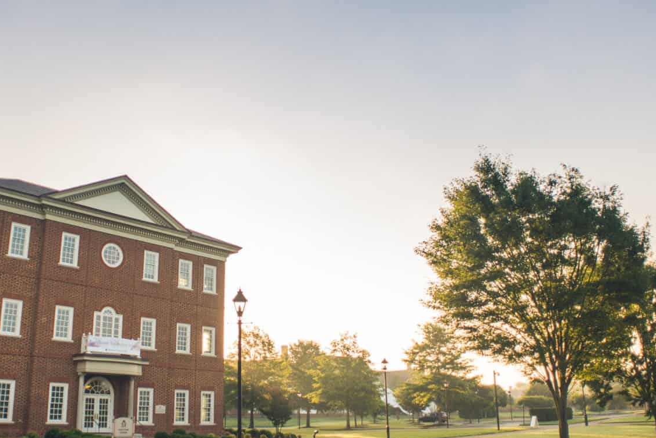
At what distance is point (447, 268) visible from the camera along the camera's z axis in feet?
69.6

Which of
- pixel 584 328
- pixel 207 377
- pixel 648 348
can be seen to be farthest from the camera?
pixel 207 377

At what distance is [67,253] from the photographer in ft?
103

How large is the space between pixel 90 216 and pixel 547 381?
82.2ft

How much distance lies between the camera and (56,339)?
2995 centimetres

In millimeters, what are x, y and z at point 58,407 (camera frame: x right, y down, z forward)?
(-14182, 9935, 29203)

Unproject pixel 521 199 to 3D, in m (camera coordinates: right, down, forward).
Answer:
(6.45, -0.65, 20.06)

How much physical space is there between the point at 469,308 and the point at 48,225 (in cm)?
2291

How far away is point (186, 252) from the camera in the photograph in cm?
3818

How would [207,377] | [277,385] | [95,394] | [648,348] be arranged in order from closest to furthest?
[648,348]
[95,394]
[207,377]
[277,385]

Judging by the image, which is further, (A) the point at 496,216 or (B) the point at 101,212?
(B) the point at 101,212

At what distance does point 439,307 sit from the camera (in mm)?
21757

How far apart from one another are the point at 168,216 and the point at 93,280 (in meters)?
6.48

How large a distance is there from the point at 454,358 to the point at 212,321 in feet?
112

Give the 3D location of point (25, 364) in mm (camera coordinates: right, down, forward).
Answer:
(-15541, 7496, 28417)

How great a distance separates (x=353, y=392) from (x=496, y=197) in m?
42.6

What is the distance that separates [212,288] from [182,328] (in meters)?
3.88

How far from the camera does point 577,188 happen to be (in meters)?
20.4

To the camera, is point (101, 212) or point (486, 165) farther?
point (101, 212)

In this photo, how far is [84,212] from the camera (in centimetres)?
3203

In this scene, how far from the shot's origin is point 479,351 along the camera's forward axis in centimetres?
2106

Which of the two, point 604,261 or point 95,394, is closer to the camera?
point 604,261

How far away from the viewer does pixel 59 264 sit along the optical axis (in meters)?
30.8
